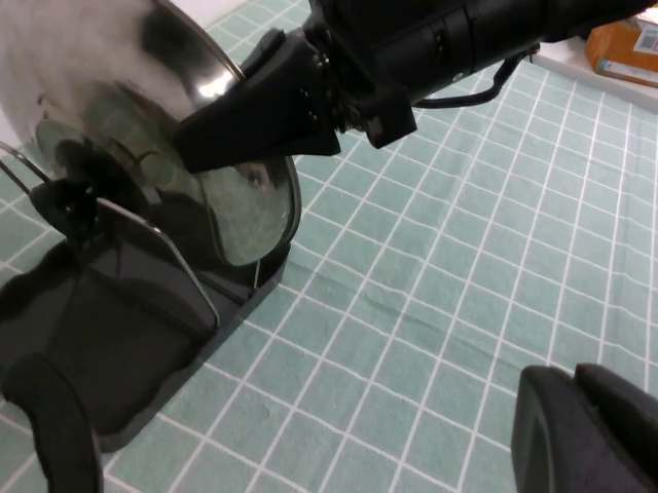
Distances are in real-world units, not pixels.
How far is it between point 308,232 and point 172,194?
0.229 meters

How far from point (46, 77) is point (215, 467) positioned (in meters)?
0.241

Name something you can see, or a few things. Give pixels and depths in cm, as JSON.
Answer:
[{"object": "orange box", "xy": [621, 46], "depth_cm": 80.8}, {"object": "shiny lid", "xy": [242, 211], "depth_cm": 33.8}]

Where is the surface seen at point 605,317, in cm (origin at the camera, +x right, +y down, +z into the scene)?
(24.4, 5.0, 55.0)

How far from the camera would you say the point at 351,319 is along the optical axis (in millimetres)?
490

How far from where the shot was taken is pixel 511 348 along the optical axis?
50.2 cm

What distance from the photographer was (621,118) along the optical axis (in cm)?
81.8

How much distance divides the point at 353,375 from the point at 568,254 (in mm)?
274

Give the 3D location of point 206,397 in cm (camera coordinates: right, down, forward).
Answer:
(-8.0, 9.2, 41.7)

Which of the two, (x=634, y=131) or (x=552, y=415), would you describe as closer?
(x=552, y=415)

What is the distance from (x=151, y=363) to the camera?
1.423 ft

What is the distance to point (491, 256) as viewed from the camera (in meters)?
0.577

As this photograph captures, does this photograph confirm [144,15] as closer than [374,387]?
Yes

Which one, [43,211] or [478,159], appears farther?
[478,159]

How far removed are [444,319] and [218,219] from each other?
0.242 m

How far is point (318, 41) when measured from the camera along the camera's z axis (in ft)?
0.929

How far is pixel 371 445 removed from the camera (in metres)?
0.416

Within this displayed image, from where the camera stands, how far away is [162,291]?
47.9 cm
